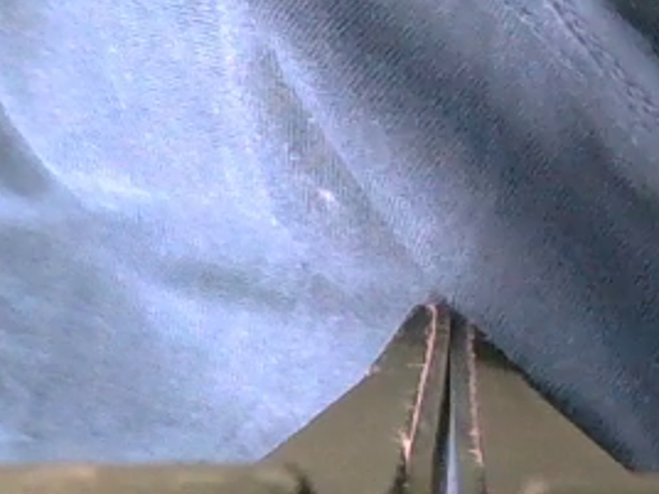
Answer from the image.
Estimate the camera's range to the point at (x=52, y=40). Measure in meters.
roughly 0.17 meters
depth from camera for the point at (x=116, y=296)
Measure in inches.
roughly 7 inches
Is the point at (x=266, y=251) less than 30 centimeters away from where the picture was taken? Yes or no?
yes
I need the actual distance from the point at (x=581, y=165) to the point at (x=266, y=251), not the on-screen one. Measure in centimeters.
roughly 6 centimeters
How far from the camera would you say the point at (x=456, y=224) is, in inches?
roughly 5 inches
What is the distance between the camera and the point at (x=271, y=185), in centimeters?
roughly 14 centimeters
